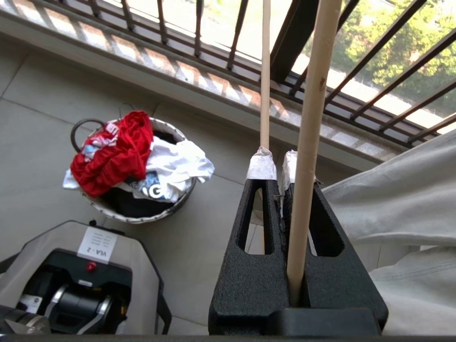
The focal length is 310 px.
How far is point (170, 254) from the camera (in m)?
1.268
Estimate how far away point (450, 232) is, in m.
0.467
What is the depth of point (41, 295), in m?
0.967
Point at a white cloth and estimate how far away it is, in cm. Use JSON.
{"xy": [405, 203], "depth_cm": 59.9}
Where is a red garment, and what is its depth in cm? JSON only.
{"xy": [104, 166], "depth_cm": 89.0}
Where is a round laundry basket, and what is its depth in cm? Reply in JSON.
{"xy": [161, 126], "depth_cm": 104.3}
